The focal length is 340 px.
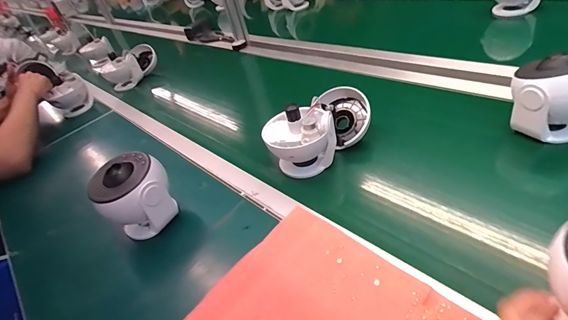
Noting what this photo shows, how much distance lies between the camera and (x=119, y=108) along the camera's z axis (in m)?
1.10

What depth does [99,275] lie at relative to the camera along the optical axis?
1.759ft

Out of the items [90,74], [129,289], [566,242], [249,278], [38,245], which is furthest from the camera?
[90,74]

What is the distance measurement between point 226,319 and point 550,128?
21.01 inches

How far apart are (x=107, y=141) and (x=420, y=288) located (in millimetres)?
827

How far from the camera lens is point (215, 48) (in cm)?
126.6

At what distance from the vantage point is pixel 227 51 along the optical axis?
1.20 meters

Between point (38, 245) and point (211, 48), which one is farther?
point (211, 48)

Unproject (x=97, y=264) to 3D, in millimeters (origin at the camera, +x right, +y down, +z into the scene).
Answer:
(-304, 170, 556)

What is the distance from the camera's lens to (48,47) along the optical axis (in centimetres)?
190.7

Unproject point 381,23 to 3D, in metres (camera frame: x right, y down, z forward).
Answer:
(0.612, -0.856, 2.137)

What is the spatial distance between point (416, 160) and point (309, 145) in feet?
1.18

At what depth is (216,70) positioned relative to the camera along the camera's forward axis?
49.66 inches

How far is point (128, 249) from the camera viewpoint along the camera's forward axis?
55.9 cm

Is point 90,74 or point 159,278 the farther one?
point 90,74

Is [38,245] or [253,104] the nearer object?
[38,245]

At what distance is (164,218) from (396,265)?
35.7cm

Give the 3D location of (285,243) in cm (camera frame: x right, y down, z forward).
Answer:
(0.3, 11.5, 46.8)

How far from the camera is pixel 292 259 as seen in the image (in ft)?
1.47

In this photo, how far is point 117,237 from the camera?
0.58m

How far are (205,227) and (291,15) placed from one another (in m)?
1.14

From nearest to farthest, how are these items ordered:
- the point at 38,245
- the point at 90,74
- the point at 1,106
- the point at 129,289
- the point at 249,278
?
the point at 249,278, the point at 129,289, the point at 38,245, the point at 1,106, the point at 90,74

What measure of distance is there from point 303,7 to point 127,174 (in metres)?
1.16
